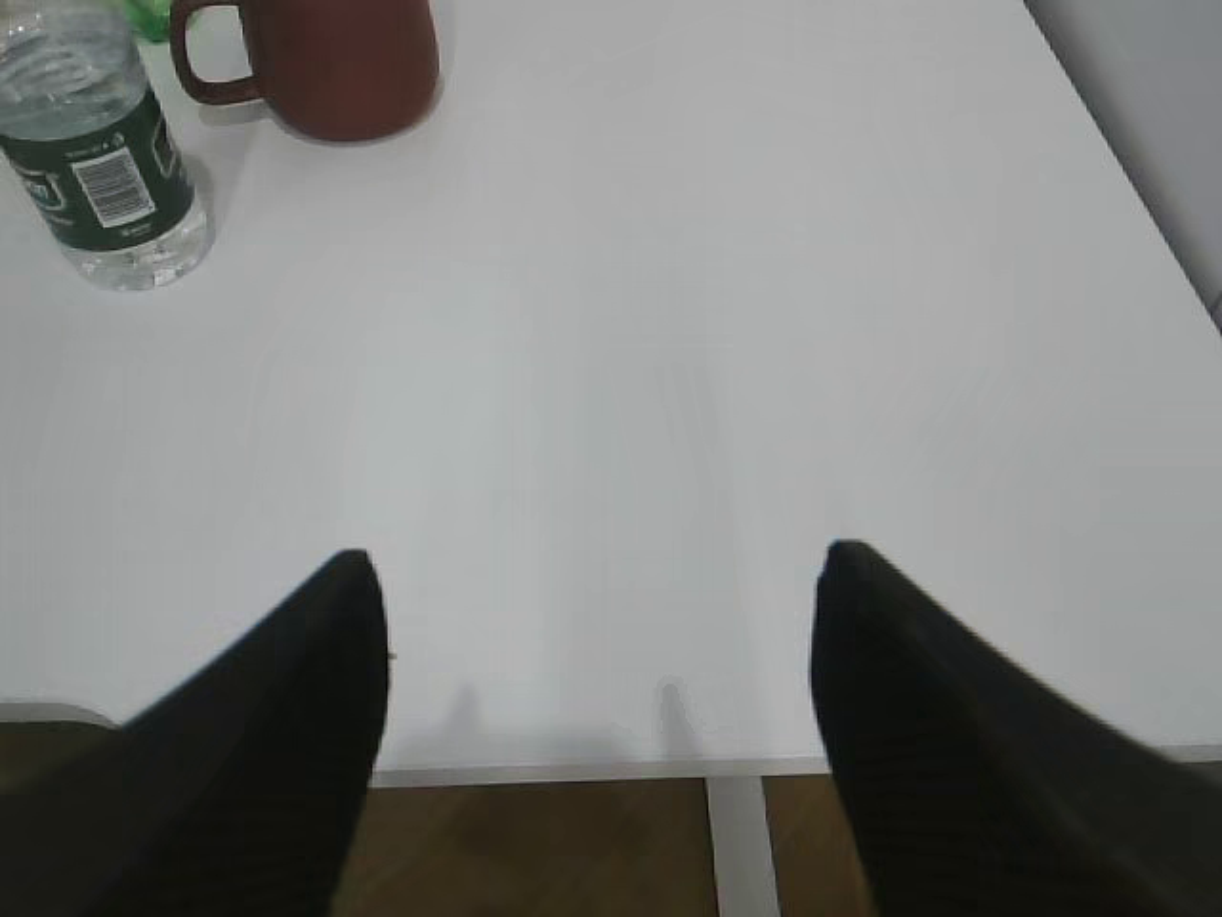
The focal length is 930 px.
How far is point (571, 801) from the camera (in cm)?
26.3
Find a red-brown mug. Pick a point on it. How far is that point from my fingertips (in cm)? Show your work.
Where the fingertips would meet: at (606, 620), depth ≈ 12.1 cm
Red-brown mug: at (346, 67), depth ≈ 38.5 cm
Forward = object depth - fingertip depth = 38.5 - 12.1 = 26.4 cm
Right of the fingertips ≈ -10.8 cm
Down from the fingertips ≈ -17.1 cm
Total distance = sqrt(forward^2 + right^2 + down^2) = sqrt(26.4^2 + (-10.8)^2 + (-17.1)^2) = 33.3 cm
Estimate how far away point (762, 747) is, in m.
0.26
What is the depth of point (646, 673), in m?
0.28
